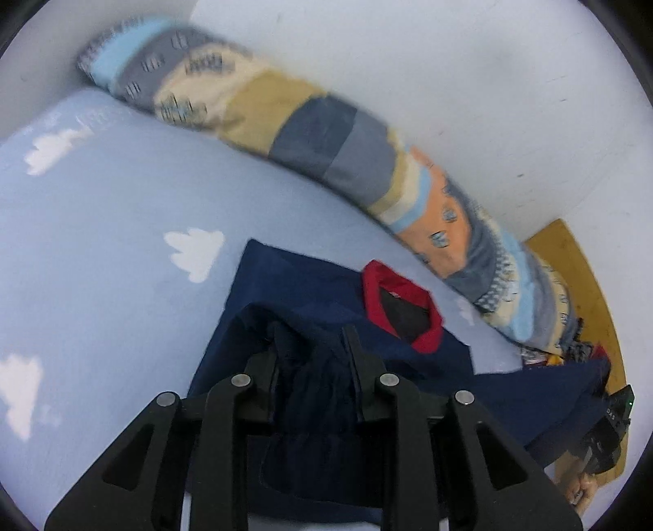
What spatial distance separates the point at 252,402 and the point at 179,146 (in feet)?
1.456

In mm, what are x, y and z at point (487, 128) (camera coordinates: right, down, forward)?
(670, -532, 687)

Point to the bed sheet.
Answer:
(102, 245)

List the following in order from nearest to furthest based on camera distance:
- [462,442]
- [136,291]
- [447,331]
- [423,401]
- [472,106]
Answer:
[462,442] → [423,401] → [136,291] → [447,331] → [472,106]

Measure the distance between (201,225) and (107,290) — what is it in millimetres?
152

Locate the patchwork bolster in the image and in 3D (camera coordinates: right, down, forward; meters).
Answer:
(327, 139), at (0.023, -0.220, 0.396)

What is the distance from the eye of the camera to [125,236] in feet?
0.798

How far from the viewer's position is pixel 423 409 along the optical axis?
0.060m

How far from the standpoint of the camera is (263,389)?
77mm

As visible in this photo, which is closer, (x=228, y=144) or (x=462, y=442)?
(x=462, y=442)

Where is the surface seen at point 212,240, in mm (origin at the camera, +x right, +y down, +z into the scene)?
(-131, -34, 306)

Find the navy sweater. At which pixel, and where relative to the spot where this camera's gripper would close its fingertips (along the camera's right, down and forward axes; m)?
(286, 294), offset (-0.033, -0.002, 0.167)

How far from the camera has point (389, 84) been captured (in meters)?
0.672

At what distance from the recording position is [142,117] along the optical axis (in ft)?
1.158

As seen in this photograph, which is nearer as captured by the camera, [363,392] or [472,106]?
[363,392]

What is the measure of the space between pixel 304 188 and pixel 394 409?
1.439 ft

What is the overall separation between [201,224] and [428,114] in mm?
857

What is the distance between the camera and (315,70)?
67.5cm

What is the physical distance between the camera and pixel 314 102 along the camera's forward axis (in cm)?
40.7

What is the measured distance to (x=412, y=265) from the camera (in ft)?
1.646
